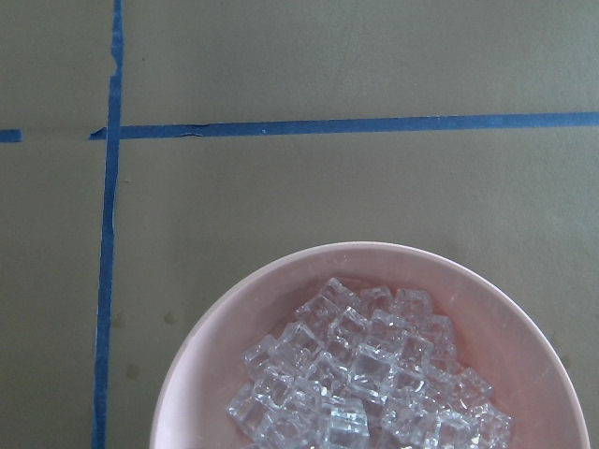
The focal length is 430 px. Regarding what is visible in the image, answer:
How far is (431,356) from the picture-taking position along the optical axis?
0.256 metres

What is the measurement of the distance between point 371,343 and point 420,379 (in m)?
0.034

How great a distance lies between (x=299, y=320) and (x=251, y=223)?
0.085m

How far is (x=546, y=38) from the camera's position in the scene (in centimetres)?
32.3

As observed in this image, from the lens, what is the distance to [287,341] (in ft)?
0.863

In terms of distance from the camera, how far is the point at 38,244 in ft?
1.052

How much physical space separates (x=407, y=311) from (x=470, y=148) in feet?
0.444

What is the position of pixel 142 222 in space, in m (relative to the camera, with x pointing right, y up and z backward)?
(-0.116, 0.001, -0.319)

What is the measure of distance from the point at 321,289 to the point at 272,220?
0.242 feet

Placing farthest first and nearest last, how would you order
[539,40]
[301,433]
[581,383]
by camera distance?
1. [539,40]
2. [581,383]
3. [301,433]

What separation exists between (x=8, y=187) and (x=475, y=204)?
1.140ft

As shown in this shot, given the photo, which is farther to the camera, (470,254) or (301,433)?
(470,254)

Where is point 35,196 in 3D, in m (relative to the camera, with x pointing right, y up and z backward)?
(-0.200, 0.020, -0.325)

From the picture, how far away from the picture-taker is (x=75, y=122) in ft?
1.085

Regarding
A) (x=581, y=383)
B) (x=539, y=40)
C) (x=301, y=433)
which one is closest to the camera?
(x=301, y=433)

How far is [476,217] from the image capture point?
0.309 metres

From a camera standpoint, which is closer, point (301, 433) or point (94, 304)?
point (301, 433)

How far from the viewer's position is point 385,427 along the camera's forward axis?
24.5 centimetres

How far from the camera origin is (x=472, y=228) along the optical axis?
12.15 inches

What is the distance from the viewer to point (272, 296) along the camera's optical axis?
24.2 centimetres

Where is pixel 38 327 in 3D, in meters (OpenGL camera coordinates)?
(-0.190, -0.076, -0.313)

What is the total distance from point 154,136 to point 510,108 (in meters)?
0.265

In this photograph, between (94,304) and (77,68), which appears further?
(77,68)
